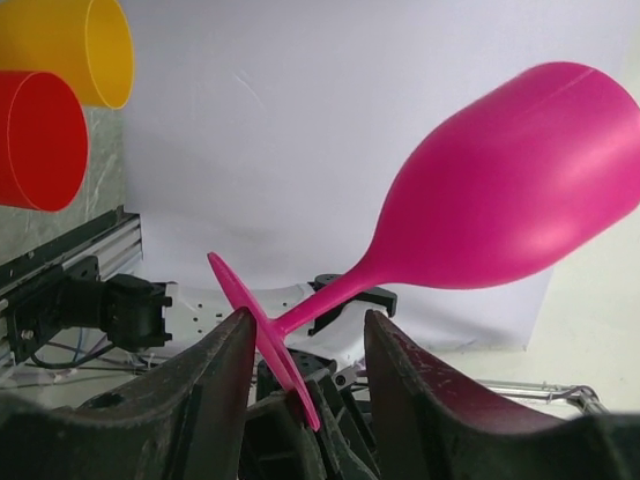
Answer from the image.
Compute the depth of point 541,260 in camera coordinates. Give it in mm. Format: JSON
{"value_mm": 162}
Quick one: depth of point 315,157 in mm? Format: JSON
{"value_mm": 822}
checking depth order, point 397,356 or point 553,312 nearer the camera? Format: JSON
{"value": "point 397,356"}
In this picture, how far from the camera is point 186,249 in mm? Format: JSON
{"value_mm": 872}
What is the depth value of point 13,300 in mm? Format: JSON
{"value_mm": 495}
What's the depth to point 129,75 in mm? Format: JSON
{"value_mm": 384}
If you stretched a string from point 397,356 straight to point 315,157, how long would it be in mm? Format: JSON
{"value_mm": 743}
